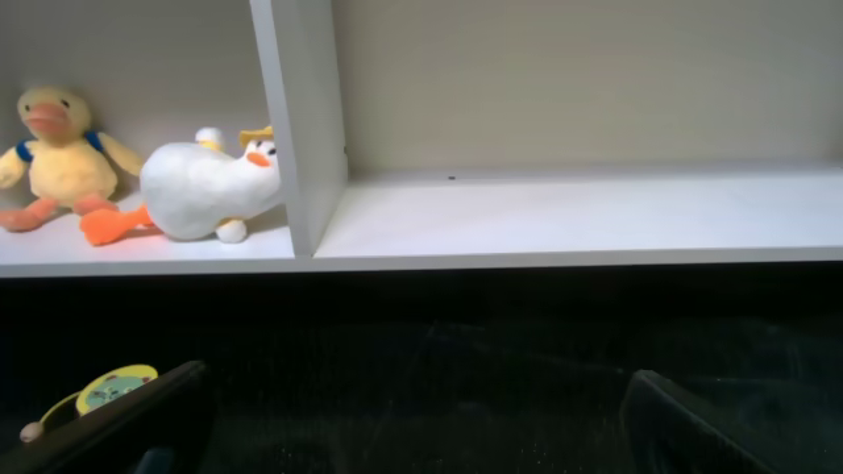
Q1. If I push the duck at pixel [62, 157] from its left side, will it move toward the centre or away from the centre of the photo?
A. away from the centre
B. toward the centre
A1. B

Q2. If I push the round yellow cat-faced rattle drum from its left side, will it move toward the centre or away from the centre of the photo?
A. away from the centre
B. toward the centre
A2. B

